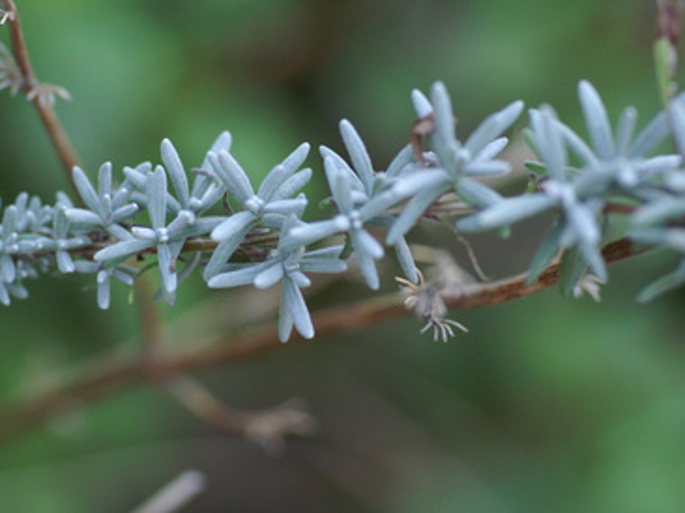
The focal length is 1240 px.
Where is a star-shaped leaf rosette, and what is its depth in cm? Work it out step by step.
Pixel: (581, 182)
Endpoints: (528, 281), (635, 111)
Size in pixels = √((635 - 528)² + (281 - 111)²) = 201 px
Real size ≈ 2.4 cm
Depth = focal length × real size / size in pixels = 1240 × 2.4 / 201 = 14.8 cm
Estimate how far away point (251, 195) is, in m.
0.168
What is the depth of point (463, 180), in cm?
15.7
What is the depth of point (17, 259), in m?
0.185
